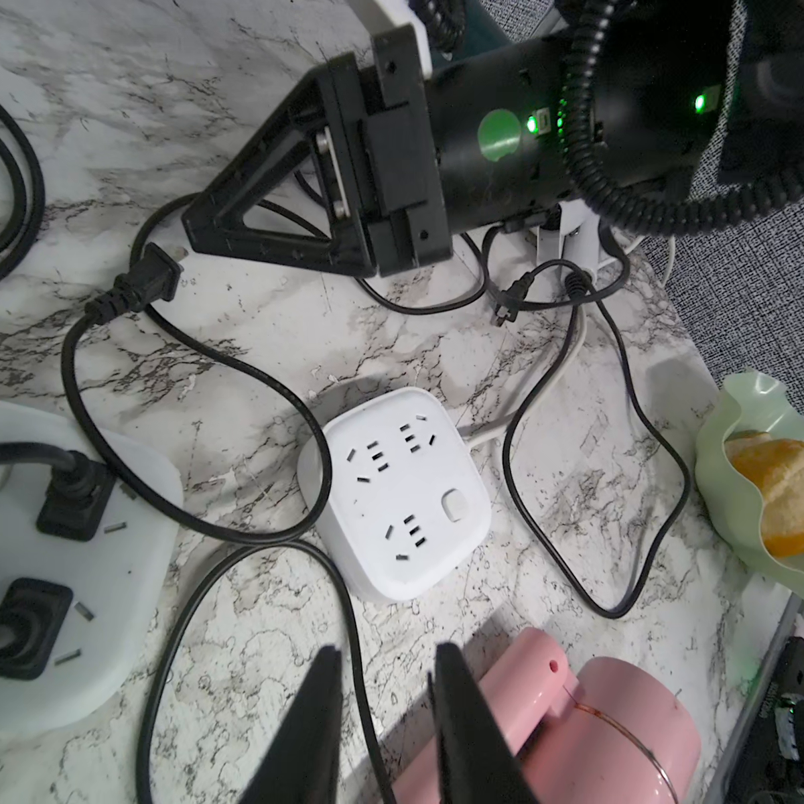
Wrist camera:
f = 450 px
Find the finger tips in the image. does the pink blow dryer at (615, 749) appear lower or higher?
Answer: Lower.
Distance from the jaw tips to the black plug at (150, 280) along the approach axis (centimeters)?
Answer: 15.5 centimeters.
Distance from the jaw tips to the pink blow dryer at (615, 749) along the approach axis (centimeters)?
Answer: 6.3 centimeters.
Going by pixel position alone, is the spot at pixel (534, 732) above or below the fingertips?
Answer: Below.
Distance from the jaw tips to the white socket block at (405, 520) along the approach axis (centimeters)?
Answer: 12.1 centimeters.
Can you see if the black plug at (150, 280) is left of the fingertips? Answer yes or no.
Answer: Yes.
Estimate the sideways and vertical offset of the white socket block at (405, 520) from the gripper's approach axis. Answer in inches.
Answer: Right: 0.5 inches; down: 2.5 inches.
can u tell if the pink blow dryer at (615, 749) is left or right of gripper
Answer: Right.
